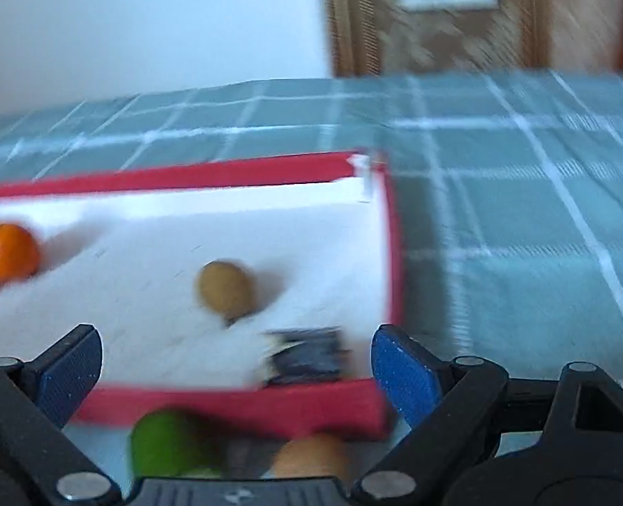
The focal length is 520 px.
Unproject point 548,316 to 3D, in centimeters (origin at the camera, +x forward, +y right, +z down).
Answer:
(23.4, 11.6, 3.2)

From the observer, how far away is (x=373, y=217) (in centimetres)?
31.1

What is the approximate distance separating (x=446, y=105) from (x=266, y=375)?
399 mm

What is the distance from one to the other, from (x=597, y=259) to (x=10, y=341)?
32.9 centimetres

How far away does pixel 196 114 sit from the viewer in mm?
545

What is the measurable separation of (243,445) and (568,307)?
6.58 inches

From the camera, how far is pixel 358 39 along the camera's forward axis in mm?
793

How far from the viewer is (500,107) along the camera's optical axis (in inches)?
18.90

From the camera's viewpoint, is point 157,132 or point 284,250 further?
point 157,132

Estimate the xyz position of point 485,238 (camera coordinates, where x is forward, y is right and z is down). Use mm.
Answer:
(296, 104, -7)

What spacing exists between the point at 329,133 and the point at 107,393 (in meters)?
0.338

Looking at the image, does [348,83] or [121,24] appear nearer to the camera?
[348,83]

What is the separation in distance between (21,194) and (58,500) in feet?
1.191

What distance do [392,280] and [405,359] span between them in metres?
0.106

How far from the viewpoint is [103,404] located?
0.183m

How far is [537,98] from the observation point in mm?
496

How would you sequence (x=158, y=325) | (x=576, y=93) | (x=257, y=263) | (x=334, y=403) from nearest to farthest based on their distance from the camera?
(x=334, y=403) → (x=158, y=325) → (x=257, y=263) → (x=576, y=93)

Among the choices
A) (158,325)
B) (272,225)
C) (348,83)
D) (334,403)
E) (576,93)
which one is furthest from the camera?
(348,83)

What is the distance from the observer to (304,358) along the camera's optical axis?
18.1 centimetres

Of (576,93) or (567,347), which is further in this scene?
(576,93)

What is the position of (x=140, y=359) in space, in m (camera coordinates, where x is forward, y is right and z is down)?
(0.234, -0.080, 0.052)

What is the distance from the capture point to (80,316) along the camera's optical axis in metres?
0.262

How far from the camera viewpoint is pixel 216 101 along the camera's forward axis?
57.9 cm
